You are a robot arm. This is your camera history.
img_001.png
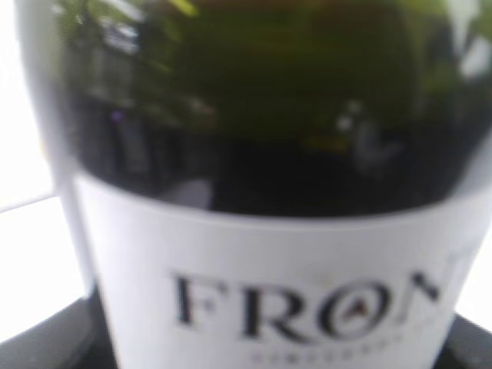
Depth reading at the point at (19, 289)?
I'd say 11.3 in.
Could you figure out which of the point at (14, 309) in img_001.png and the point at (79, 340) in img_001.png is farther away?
The point at (14, 309) in img_001.png, I'd say.
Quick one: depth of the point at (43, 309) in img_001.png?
About 10.7 in from the camera.
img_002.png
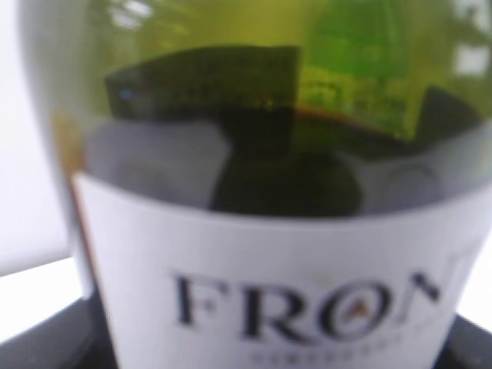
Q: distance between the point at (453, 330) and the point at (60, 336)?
Roughly 2.9 in in a straight line.
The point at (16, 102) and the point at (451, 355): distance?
approx 9.9 in
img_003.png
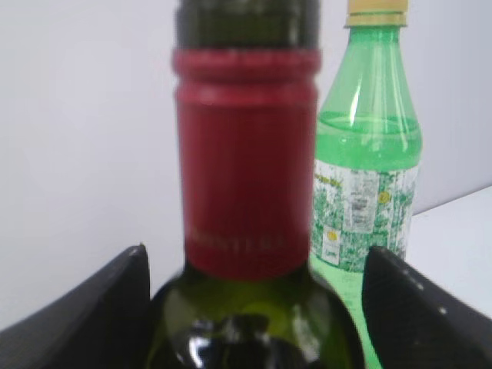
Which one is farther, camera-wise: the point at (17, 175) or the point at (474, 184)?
The point at (474, 184) is the farther one.
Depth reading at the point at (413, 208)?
18.0 in.
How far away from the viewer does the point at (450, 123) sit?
The point at (450, 123) sits about 17.4 in away.
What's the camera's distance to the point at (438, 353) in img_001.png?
Estimated at 2.7 in.
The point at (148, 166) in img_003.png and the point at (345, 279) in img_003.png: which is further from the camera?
That's the point at (148, 166) in img_003.png.
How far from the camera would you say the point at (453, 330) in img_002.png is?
It's about 2.9 in away.
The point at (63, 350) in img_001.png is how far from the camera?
It's 2.6 in away.
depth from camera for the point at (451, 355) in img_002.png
Depth: 2.5 in.
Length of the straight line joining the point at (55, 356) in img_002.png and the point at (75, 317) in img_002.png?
It's about 0.6 in.
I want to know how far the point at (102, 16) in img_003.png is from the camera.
Around 9.6 in.
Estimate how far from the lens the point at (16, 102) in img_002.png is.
Somewhere near 9.1 in.
